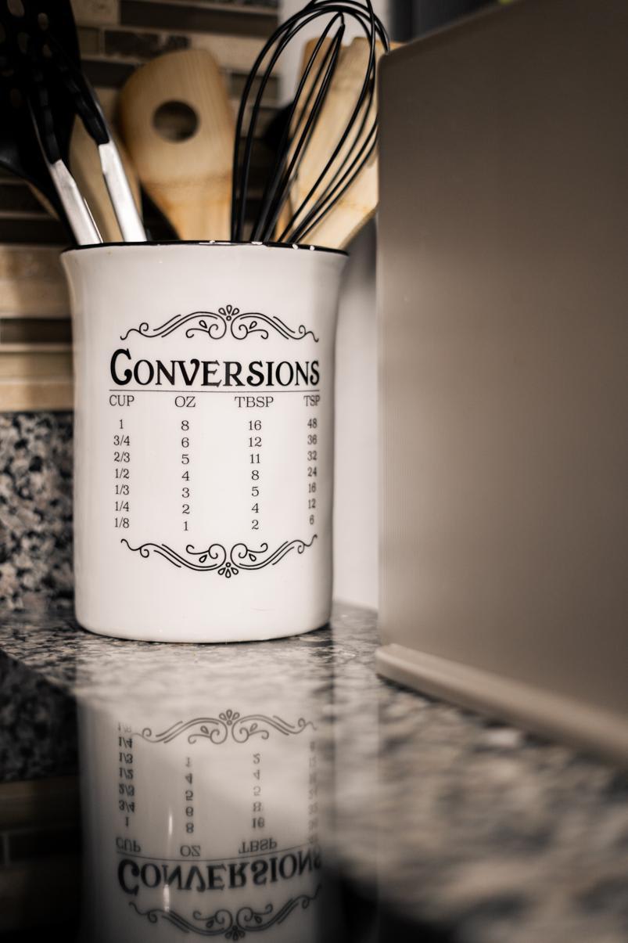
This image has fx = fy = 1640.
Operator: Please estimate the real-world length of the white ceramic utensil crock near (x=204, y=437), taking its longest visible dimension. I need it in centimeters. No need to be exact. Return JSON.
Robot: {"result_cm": 18}
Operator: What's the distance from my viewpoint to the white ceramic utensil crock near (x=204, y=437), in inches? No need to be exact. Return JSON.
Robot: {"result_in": 29}
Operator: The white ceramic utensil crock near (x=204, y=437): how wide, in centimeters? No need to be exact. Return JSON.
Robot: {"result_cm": 12}
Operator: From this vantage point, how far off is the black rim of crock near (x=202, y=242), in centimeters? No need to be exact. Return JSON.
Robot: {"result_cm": 73}
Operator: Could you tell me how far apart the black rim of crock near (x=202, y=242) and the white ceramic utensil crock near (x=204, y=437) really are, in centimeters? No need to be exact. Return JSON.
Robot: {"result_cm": 9}
